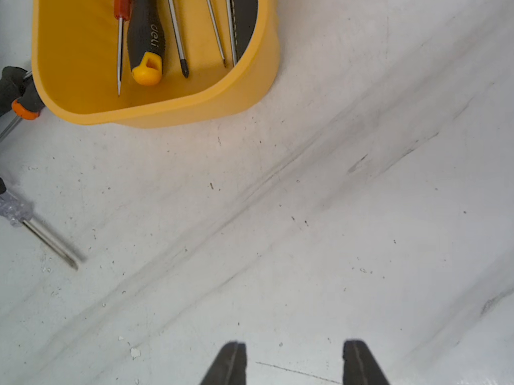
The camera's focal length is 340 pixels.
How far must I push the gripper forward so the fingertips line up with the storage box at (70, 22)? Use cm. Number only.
20.1
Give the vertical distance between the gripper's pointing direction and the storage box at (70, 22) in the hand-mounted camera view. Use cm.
up by 6.6
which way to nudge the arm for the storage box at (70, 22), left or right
left
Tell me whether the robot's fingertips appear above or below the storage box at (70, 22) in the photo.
below
